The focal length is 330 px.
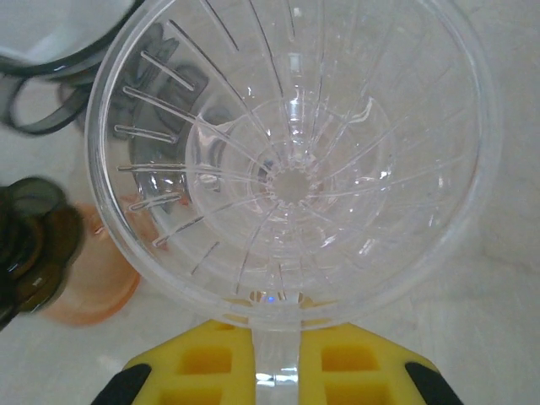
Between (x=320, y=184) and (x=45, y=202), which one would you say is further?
(x=45, y=202)

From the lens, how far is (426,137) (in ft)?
0.377

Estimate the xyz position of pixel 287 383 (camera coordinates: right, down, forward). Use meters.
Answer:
(0.016, 0.137, 0.252)

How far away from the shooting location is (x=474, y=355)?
24.2 cm

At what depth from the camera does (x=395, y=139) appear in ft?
0.399

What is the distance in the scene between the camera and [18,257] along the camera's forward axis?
20.1cm

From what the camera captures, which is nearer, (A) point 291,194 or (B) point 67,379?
(A) point 291,194

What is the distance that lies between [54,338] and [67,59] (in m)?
0.247

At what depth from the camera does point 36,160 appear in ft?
1.131

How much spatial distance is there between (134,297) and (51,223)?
10.3cm

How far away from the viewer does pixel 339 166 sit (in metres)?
0.126

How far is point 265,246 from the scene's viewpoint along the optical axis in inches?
4.84

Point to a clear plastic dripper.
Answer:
[291, 160]

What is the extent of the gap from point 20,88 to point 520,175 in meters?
0.355

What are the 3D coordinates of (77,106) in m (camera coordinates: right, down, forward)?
(-0.111, -0.057, 0.193)

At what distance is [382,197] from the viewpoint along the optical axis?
0.121 metres

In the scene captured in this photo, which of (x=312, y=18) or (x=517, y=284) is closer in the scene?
(x=312, y=18)

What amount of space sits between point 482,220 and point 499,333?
8.6 cm
